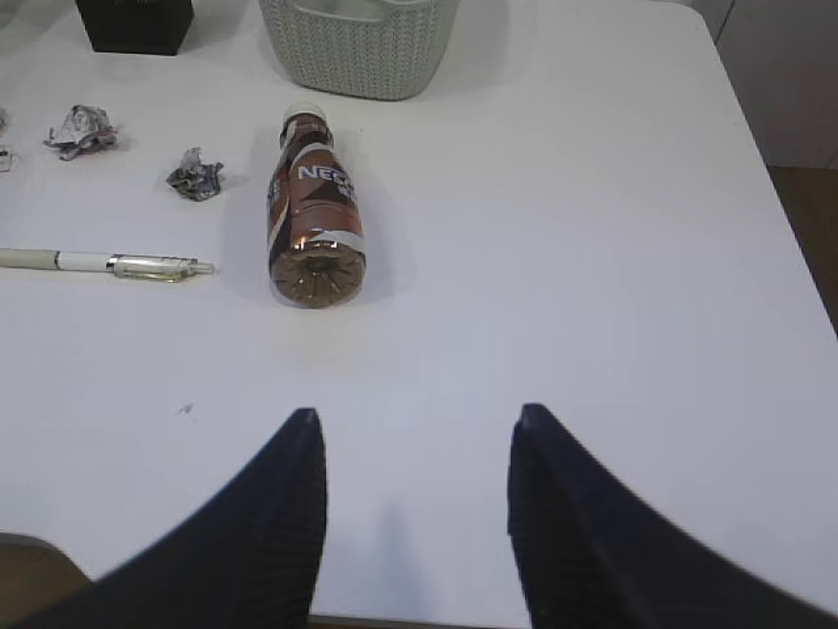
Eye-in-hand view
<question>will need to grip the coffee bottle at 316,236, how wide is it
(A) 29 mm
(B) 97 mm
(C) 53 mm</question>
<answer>C</answer>
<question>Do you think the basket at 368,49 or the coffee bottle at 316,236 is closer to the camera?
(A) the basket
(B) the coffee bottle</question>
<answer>B</answer>
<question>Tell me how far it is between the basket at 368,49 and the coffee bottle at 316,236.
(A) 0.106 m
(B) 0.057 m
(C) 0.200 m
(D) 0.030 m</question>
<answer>C</answer>
